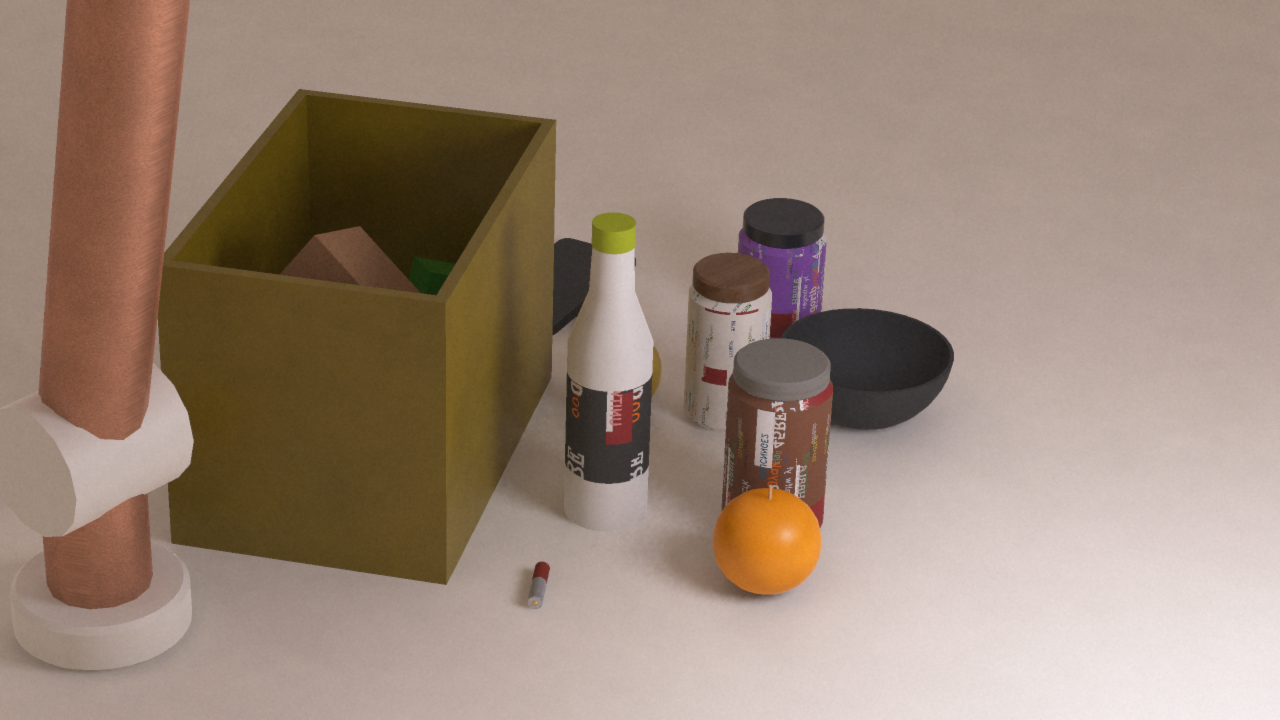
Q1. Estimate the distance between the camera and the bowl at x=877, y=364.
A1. roughly 2.17 metres

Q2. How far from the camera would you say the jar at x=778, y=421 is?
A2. roughly 1.91 metres

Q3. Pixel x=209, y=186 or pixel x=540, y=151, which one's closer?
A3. pixel x=540, y=151

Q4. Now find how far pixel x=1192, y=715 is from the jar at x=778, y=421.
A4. roughly 0.34 metres

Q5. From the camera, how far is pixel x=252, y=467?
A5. roughly 1.90 metres

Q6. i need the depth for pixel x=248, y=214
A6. roughly 1.99 metres

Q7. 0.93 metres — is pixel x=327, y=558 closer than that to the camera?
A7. no

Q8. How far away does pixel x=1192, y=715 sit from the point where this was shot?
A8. roughly 1.81 metres

